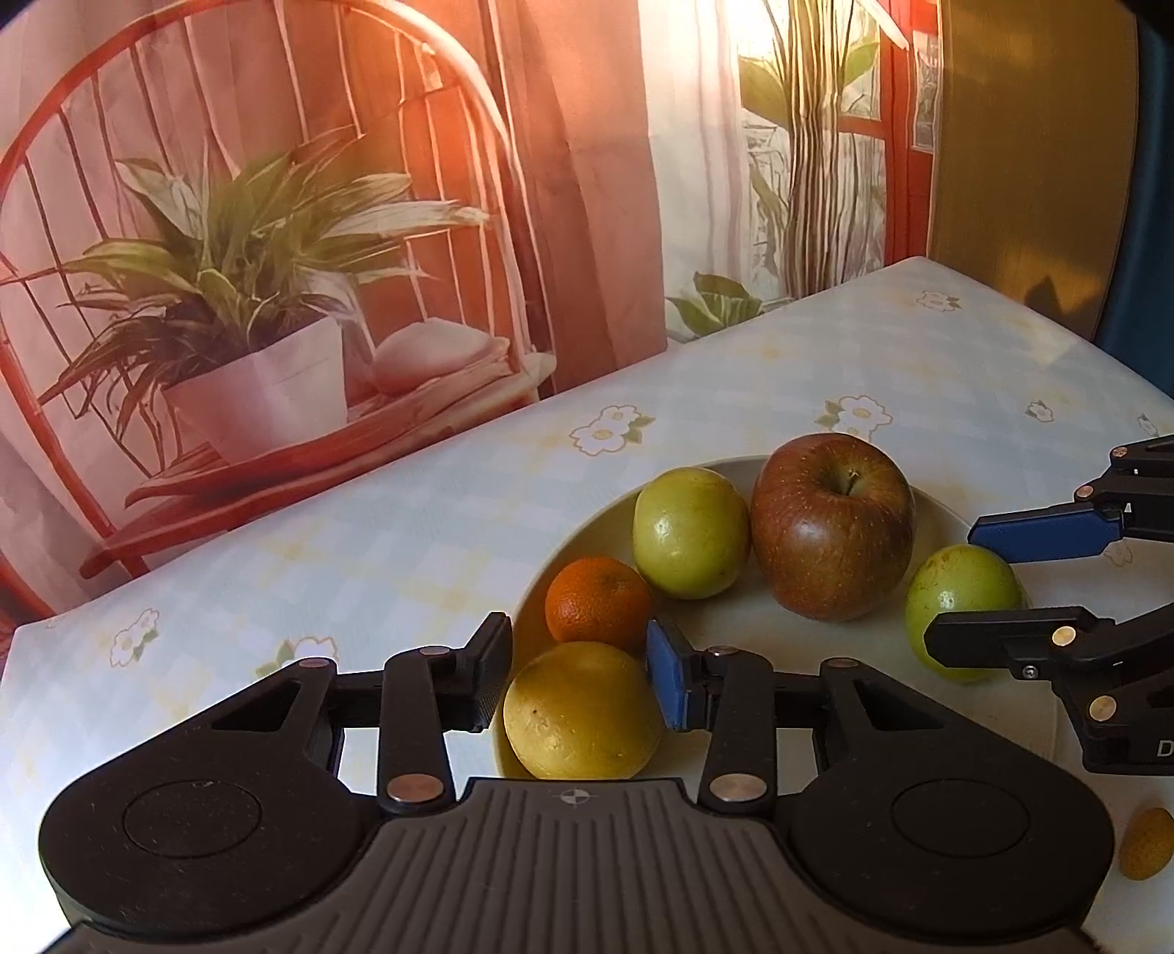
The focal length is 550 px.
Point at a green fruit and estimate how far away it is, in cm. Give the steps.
Pixel: (690, 533)
Edges: (691, 467), (691, 599)
Apparent size = 599 - 467 = 132 px
Actual size: about 4.8 cm
Distance = focal length * actual size / apparent size = 550 * 4.8 / 132 = 20.0 cm
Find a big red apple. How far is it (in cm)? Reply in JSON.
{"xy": [833, 529], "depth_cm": 15.8}
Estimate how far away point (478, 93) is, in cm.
27.4
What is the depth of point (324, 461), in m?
0.388
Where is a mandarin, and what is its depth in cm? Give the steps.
Pixel: (599, 599)
Edges: (546, 593), (651, 611)
Apparent size = sqrt((651 - 546)^2 + (611 - 593)^2) = 107 px
Actual size: about 3.6 cm
Distance = focal length * actual size / apparent size = 550 * 3.6 / 107 = 18.5 cm
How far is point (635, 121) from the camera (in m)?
0.334
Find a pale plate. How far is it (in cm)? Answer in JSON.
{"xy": [801, 645], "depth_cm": 18.4}
